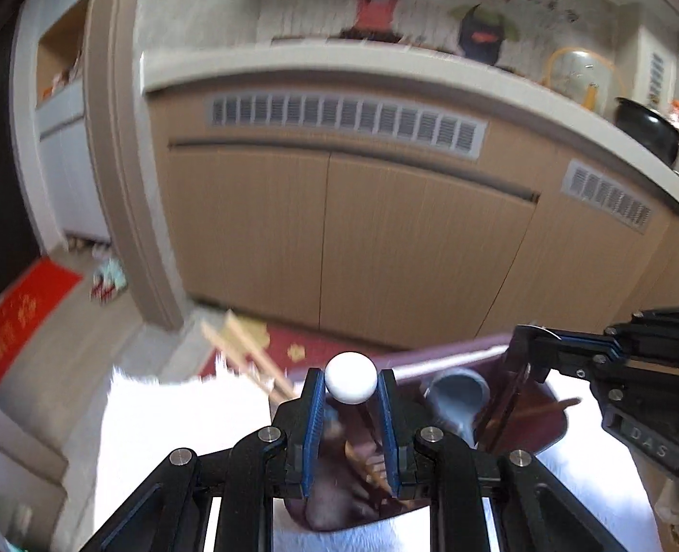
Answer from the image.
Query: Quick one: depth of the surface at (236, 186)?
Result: 67.0 centimetres.
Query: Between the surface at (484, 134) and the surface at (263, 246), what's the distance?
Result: 58.2 centimetres.
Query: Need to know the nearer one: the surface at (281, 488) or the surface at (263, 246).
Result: The surface at (281, 488).
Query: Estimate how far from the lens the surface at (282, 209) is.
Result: 67.9 centimetres.
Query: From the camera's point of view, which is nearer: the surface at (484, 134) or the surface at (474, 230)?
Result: The surface at (484, 134).
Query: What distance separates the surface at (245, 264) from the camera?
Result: 81.3 centimetres.
